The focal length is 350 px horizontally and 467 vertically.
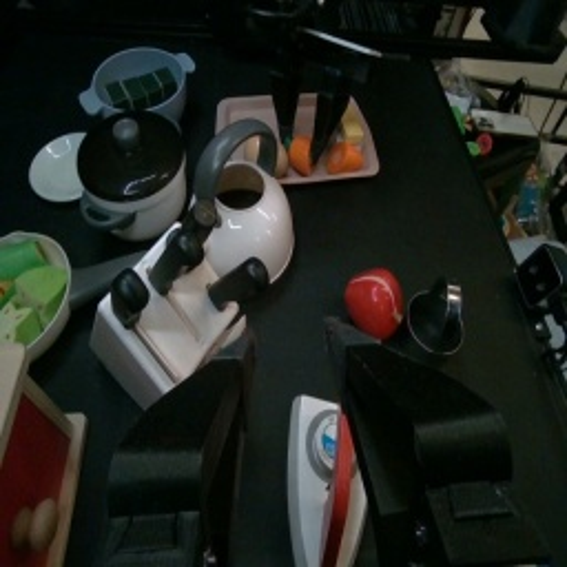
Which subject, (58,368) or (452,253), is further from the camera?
(452,253)

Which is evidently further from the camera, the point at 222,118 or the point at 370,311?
the point at 222,118

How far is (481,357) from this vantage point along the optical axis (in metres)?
0.343

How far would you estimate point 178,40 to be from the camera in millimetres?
543

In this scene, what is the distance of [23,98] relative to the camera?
1.510 ft

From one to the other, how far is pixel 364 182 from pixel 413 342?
0.175m

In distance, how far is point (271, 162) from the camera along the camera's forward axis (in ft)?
1.132

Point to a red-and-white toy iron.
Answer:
(328, 461)

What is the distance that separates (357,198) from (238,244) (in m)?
0.171

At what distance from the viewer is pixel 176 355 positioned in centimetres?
21.6

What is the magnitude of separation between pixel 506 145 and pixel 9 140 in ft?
2.815

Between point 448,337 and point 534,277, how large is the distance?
128 millimetres

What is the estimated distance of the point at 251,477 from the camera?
0.282m

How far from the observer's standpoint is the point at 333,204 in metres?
0.416

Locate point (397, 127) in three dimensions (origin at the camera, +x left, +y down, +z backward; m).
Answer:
(-0.159, -0.168, -0.487)

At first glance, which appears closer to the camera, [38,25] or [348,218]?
[348,218]

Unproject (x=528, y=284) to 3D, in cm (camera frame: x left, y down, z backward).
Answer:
(-26.0, -0.1, -36.7)

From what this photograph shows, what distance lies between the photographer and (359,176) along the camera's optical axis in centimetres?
43.3
